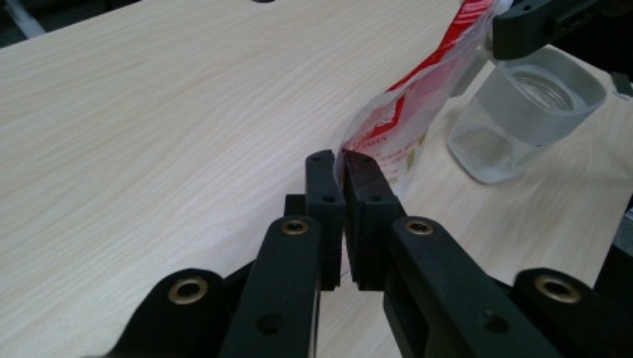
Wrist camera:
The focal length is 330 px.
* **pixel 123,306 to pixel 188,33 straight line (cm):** 32.7
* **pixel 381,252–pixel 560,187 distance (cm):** 33.7
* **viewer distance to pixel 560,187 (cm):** 32.9
